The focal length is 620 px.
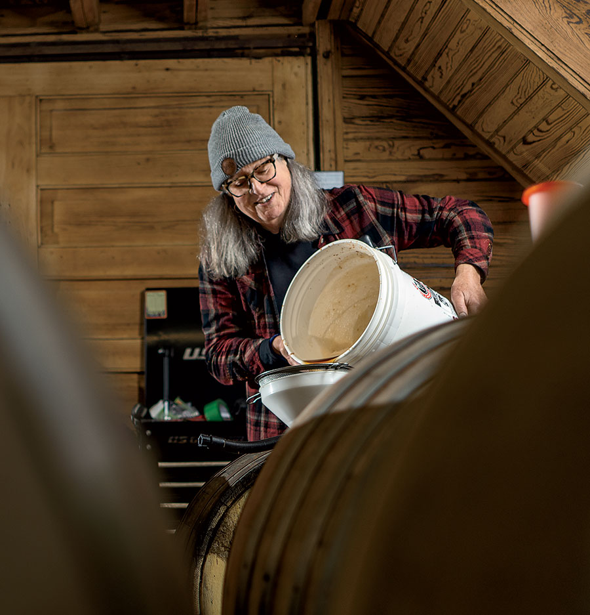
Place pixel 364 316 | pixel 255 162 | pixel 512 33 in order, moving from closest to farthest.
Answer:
pixel 364 316, pixel 255 162, pixel 512 33

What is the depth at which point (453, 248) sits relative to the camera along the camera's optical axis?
1627 mm

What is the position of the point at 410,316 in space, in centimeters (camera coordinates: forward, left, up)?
(85, -16, -1)

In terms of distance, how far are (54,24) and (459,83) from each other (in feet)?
6.98

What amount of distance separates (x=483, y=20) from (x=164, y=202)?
1.70 meters

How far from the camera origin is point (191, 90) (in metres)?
3.23

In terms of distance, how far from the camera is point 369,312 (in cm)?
103

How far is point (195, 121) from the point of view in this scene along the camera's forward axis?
321cm

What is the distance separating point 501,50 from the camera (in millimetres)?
2439

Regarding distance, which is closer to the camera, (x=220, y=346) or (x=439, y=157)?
(x=220, y=346)

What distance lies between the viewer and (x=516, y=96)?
2598 mm

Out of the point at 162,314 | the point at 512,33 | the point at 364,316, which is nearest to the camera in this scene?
the point at 364,316

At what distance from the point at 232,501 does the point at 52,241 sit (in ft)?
9.55

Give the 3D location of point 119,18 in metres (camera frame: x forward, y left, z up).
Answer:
(3.27, 0.92, 1.52)

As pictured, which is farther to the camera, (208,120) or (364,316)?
(208,120)

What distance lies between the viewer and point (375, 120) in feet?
10.4

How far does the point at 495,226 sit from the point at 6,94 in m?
2.59

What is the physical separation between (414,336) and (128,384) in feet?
9.63

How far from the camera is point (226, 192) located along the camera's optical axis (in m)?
1.72

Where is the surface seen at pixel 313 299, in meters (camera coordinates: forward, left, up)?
(1.04, -0.03, 0.01)

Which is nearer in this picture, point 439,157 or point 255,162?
point 255,162

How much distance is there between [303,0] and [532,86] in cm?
133

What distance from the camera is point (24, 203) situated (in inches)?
125
